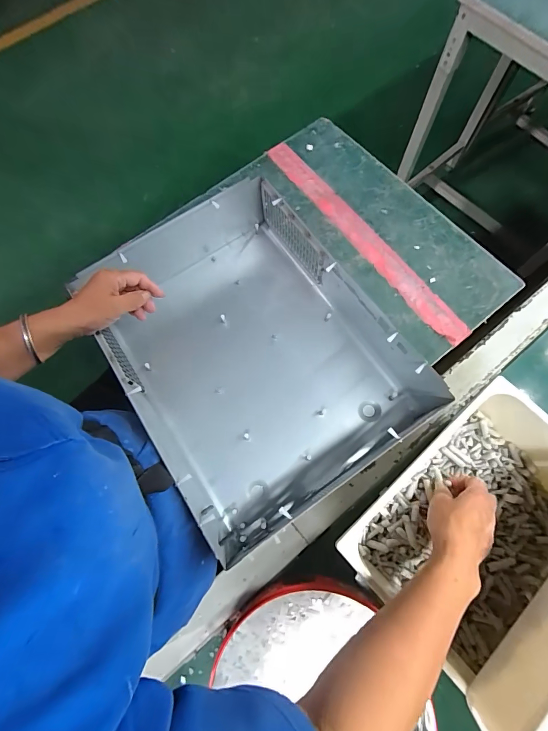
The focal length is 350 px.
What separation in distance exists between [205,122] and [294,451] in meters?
2.267

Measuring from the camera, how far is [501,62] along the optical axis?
108.5 cm

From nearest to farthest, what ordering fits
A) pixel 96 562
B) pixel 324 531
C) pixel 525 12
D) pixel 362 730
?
pixel 96 562
pixel 362 730
pixel 324 531
pixel 525 12

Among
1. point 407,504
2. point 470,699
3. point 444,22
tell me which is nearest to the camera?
point 470,699

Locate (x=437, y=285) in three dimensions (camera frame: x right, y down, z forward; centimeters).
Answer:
(26.9, -13.2, 58.1)

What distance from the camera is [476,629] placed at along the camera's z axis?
43.4 centimetres

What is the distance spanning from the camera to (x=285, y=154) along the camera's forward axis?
0.680m

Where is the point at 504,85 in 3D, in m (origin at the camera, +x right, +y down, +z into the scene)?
(0.757, -0.919, 1.159)

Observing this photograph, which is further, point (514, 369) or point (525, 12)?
point (525, 12)

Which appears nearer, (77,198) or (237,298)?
(237,298)

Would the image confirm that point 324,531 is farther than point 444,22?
No

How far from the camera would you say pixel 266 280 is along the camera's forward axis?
0.595 meters

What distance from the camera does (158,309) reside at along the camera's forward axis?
1.910 feet

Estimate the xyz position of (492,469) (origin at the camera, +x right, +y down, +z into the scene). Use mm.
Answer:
(285, 136, 461)

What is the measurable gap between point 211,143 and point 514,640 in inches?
71.62

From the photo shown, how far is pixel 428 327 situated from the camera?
562 mm

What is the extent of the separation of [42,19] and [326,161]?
2.001 meters

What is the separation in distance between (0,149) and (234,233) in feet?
5.861

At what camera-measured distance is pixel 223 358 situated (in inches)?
22.05

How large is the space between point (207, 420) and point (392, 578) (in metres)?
0.317

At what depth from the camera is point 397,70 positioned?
68.46 inches

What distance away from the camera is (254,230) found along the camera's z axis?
2.064 ft

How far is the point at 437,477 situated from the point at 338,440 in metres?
0.136
